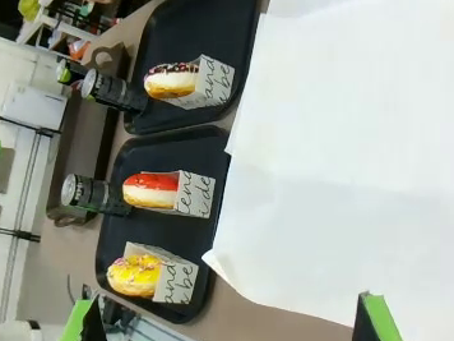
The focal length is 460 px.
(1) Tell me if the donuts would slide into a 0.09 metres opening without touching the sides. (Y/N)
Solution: Y.
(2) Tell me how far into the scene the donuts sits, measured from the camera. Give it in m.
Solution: 0.587
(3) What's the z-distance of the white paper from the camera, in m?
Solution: 0.391
